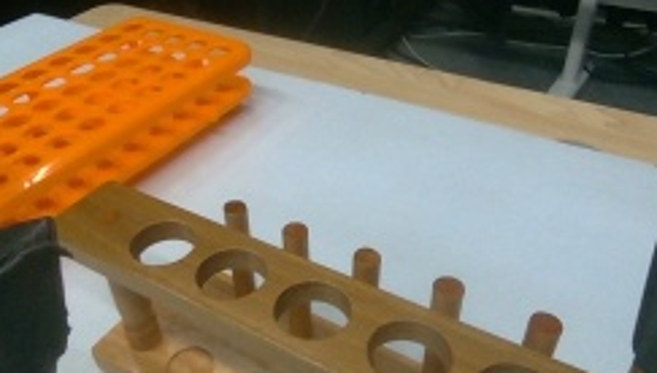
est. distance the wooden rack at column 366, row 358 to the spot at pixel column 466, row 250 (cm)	16.9
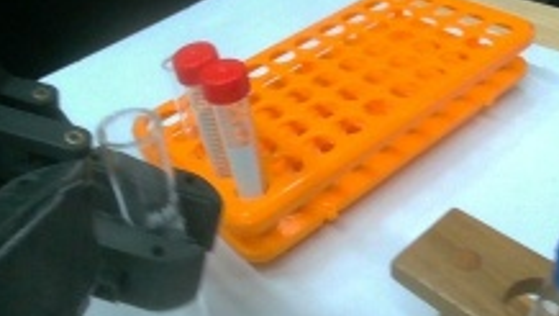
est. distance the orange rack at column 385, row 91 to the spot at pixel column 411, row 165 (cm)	5.1
